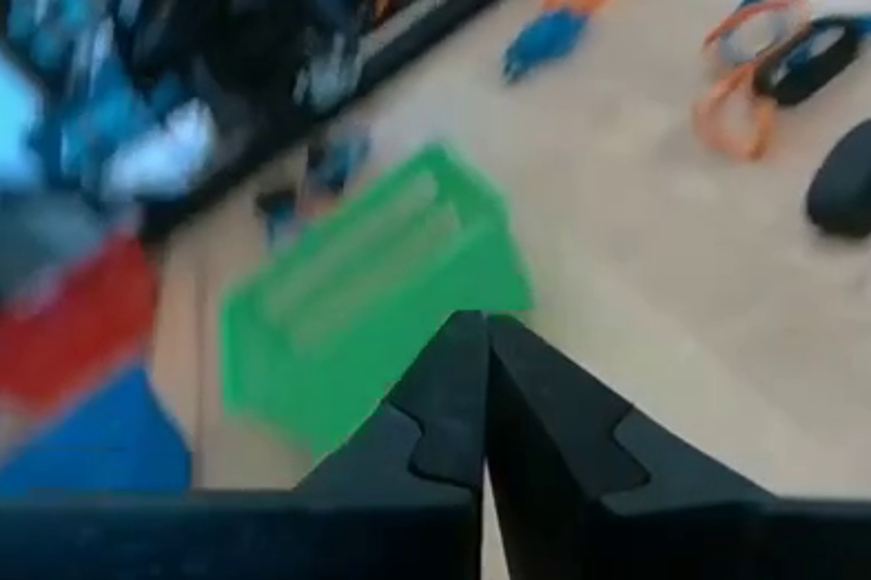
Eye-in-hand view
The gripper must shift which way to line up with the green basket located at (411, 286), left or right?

Left.

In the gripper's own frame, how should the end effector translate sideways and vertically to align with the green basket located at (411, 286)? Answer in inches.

Left 0.6 inches, then down 3.1 inches.

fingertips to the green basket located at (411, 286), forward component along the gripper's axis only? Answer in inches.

About 7.0 inches.

